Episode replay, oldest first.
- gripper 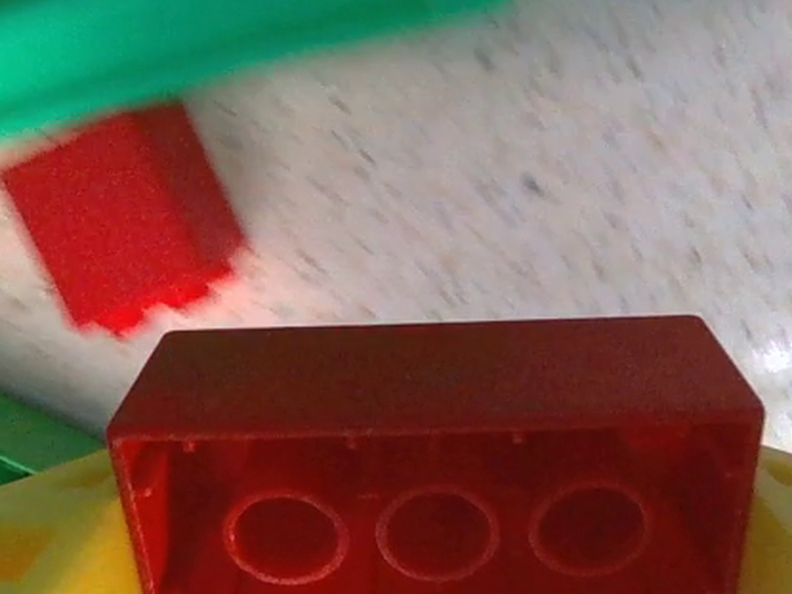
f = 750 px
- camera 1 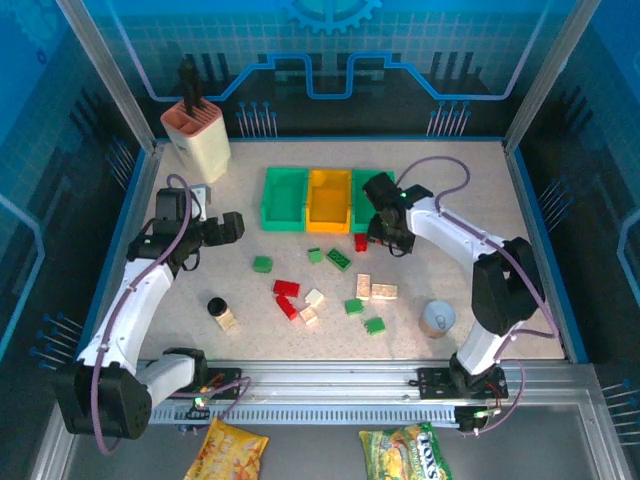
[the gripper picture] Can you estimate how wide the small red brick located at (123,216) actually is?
4.1 cm

